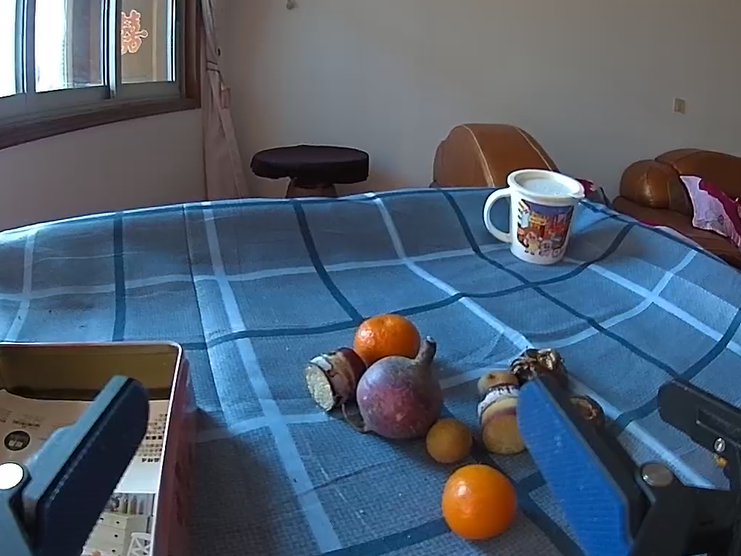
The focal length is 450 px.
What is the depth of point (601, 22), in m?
2.053
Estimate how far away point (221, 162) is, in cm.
244.2
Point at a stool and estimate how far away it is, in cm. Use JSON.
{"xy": [313, 169], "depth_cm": 212.7}
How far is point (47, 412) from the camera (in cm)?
24.6
